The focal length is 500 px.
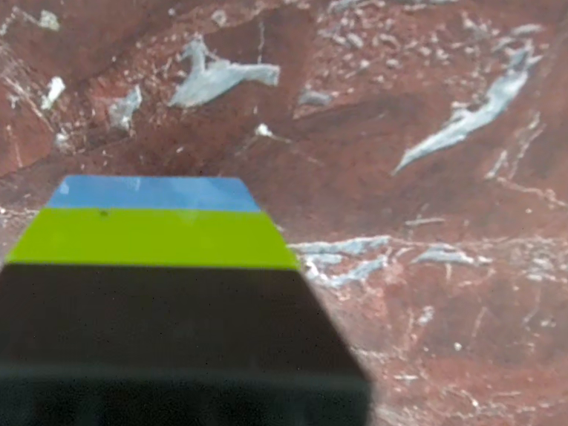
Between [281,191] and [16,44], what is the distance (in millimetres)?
73

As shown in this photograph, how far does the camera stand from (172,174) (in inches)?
4.87

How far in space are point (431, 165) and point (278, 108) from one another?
1.62 inches

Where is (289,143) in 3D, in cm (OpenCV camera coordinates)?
(0.0, -1.6, 12.9)

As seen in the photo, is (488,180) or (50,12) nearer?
(50,12)

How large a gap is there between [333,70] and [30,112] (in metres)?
0.073

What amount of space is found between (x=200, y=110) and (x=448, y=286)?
8.0 centimetres

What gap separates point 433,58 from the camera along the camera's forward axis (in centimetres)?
13.2

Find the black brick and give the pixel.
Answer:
[149,320]

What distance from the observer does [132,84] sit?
11.6cm

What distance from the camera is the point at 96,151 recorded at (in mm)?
118

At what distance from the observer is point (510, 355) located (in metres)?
0.162

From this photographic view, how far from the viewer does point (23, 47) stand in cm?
10.7

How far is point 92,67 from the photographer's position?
11.2cm

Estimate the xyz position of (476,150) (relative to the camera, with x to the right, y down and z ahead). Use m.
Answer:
(0.044, -0.014, 0.141)

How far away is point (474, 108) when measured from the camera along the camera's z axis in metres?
0.138

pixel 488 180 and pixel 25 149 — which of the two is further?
pixel 488 180
